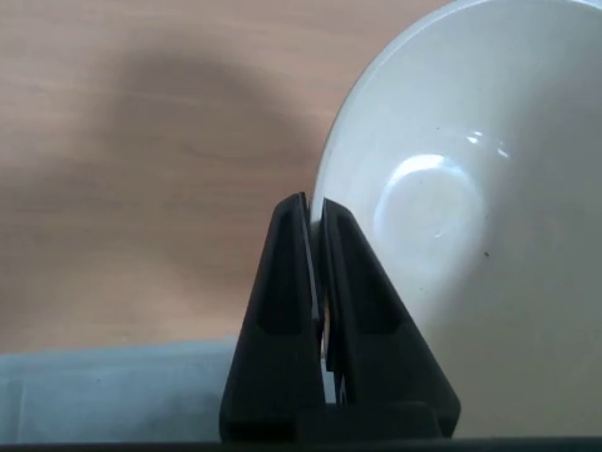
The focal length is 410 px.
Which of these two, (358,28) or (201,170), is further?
(358,28)

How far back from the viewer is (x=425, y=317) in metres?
0.169

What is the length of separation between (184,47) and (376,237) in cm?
18.1

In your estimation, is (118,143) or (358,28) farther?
(358,28)

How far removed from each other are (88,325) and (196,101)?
0.459 feet

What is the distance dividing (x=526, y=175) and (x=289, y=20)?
0.212 m

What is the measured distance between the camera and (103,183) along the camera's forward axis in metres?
0.200

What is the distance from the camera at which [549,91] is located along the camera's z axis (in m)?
0.155

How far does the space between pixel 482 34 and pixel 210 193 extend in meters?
0.144

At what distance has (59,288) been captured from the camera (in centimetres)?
17.4

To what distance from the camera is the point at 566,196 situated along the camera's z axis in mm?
169

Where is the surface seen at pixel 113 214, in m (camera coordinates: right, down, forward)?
(-0.092, -0.006, 0.196)

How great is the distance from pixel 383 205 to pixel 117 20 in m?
0.202

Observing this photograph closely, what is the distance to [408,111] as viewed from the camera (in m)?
0.151

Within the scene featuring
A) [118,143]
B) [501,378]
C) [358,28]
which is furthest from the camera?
[358,28]

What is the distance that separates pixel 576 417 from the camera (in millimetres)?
140

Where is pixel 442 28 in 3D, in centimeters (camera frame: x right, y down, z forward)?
(4.3, -6.0, 12.7)

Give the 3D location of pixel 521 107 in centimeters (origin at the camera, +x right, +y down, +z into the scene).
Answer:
(8.4, -4.5, 16.1)

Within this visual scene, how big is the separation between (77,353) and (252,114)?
16.3 cm

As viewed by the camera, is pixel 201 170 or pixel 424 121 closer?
pixel 424 121

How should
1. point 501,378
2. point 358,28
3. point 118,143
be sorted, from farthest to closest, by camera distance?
point 358,28
point 118,143
point 501,378

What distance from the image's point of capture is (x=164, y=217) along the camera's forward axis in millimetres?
205

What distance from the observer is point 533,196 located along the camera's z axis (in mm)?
173
